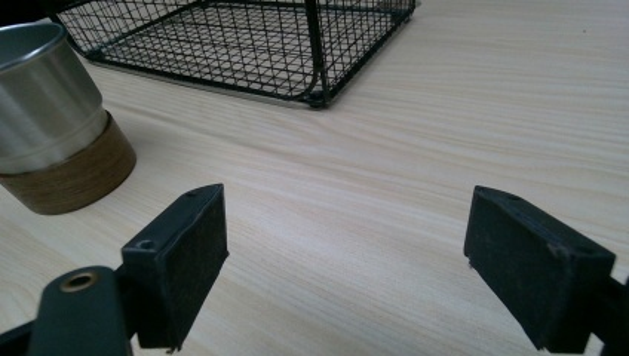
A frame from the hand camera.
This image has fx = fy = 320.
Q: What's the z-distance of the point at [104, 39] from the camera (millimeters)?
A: approximately 430 millimeters
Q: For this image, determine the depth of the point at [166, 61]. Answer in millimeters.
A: approximately 340 millimeters
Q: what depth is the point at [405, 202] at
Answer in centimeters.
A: approximately 16.9 centimeters
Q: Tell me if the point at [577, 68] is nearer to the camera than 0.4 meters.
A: yep
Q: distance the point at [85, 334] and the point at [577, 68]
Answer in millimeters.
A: approximately 320 millimeters
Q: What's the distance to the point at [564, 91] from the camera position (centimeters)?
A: approximately 22.3 centimeters
